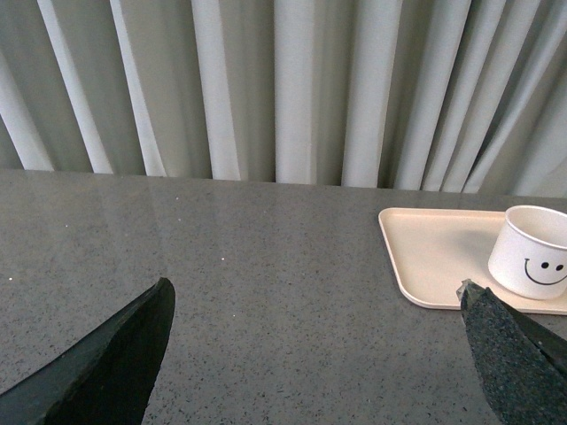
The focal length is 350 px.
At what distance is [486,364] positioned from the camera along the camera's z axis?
8.8 centimetres

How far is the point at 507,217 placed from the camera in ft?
1.39

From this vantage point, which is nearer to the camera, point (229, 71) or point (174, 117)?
point (229, 71)

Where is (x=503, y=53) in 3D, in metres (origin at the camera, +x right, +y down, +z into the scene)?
(0.332, -0.247, 0.526)

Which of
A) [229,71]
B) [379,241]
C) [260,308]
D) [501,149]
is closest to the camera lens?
[260,308]

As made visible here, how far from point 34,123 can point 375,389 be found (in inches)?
29.92

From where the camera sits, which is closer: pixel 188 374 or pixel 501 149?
pixel 188 374

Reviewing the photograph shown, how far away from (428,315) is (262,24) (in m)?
0.51

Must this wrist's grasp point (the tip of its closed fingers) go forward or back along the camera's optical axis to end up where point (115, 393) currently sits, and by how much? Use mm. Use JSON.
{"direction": "back", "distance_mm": 30}

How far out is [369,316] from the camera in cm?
40.4

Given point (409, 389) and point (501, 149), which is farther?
point (501, 149)

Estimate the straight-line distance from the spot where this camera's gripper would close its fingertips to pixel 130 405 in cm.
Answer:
5.3

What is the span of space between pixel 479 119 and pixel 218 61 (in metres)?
0.44

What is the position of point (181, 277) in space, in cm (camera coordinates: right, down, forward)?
(-13.2, 7.7, 45.7)

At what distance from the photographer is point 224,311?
0.41 m

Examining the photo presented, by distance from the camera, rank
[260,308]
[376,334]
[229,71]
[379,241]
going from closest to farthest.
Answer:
[376,334], [260,308], [379,241], [229,71]

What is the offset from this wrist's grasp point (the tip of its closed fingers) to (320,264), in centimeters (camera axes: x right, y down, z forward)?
(4.2, 4.2, 38.2)

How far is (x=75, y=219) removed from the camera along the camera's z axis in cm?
58.0

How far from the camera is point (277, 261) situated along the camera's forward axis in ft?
1.60

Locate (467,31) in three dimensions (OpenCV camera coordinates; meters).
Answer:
(0.277, -0.280, 0.525)

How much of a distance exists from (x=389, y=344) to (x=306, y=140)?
1.307ft

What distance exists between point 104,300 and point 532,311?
1.658 feet

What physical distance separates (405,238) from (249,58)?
0.40 metres

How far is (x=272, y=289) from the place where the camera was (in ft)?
1.45

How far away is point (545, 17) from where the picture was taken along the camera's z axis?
0.51 metres

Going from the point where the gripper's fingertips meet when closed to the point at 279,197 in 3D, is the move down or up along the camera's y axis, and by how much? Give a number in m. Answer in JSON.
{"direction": "up", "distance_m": 0.060}

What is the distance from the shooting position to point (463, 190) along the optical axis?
0.69 m
